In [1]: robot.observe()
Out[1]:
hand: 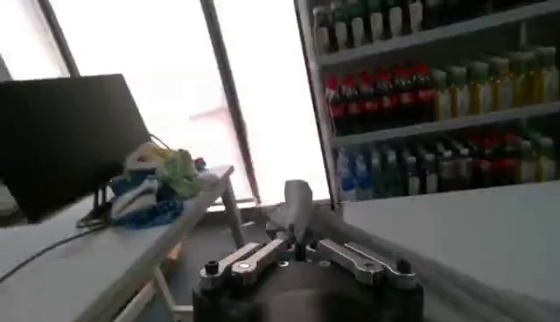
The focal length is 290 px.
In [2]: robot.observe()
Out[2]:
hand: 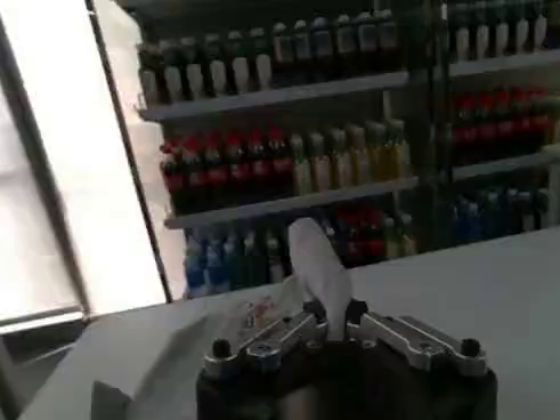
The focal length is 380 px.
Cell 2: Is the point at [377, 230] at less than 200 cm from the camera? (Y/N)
Y
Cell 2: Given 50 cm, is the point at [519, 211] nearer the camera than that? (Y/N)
N
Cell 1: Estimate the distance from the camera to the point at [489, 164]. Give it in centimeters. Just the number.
119.4
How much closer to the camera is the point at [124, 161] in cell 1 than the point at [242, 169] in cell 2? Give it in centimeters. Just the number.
31.2
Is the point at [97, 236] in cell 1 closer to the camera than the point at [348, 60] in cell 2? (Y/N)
Y
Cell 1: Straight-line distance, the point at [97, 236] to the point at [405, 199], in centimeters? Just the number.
72.5
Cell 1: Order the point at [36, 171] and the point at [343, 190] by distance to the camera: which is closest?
point at [36, 171]
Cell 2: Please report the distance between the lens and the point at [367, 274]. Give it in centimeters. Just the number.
54.1
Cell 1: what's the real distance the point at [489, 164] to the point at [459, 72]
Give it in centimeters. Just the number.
40.3
